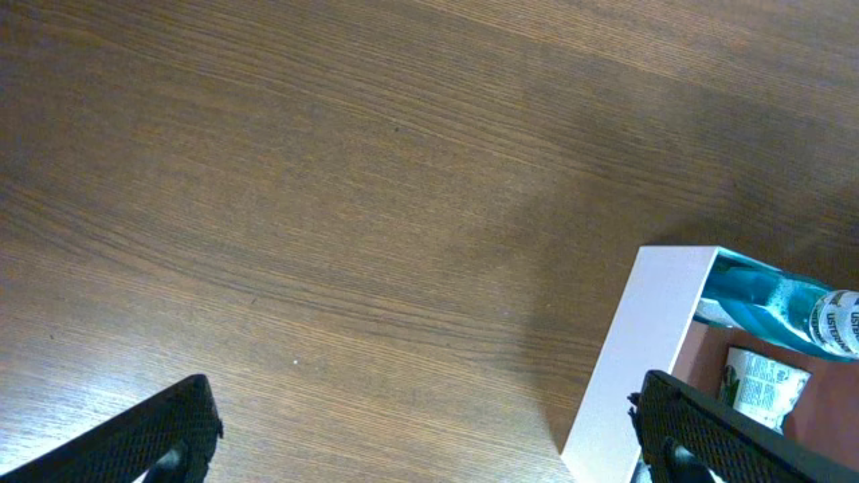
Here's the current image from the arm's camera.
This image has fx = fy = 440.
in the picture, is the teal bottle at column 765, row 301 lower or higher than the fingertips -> The teal bottle at column 765, row 301 is higher in the picture.
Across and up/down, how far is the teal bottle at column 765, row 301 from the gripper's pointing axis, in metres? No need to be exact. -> Shift 0.18 metres right and 0.06 metres down.
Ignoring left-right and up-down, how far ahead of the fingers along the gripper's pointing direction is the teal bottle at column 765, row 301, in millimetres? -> The teal bottle at column 765, row 301: 126 millimetres.
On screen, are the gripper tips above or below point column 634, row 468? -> The gripper tips appear above point column 634, row 468 in the image.
